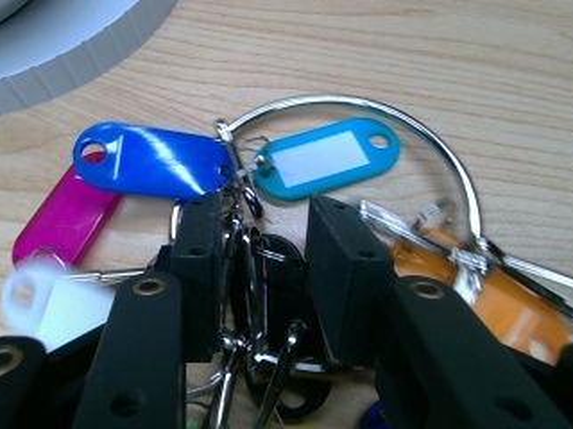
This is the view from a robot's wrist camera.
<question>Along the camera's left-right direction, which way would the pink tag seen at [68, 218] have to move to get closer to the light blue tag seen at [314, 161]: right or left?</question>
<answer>right</answer>
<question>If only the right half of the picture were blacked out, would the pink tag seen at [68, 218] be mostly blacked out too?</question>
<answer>no</answer>
